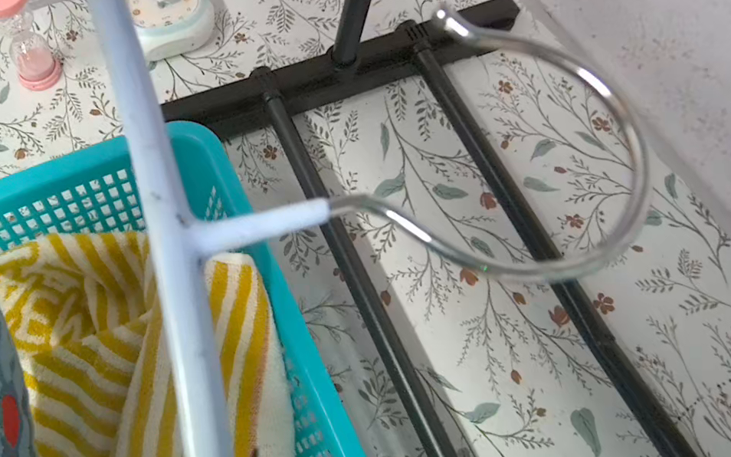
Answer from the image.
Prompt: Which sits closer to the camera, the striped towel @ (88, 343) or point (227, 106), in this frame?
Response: striped towel @ (88, 343)

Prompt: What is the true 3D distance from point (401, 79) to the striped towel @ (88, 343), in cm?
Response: 38.7

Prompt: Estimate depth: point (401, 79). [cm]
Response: 54.9

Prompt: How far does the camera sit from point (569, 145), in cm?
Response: 56.1

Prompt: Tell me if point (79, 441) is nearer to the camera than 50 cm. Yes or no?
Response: Yes.

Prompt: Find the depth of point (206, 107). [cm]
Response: 44.6

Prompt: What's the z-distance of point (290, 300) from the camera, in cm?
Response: 32.5

